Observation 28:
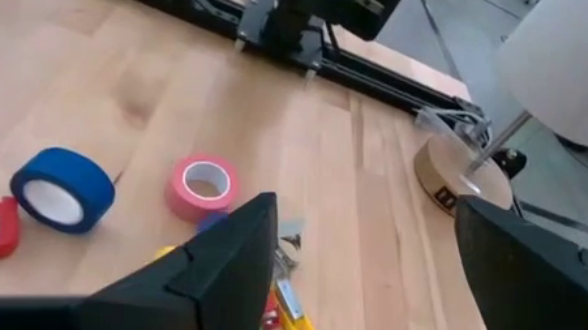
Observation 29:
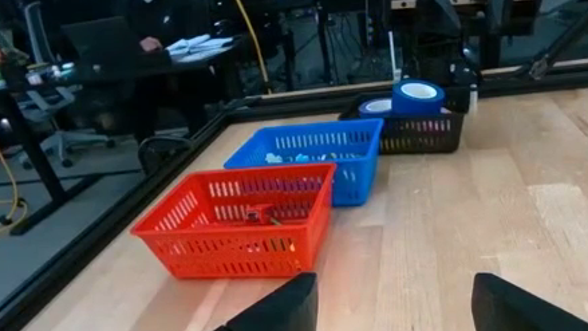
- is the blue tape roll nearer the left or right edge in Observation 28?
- left
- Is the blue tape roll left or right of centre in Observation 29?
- right
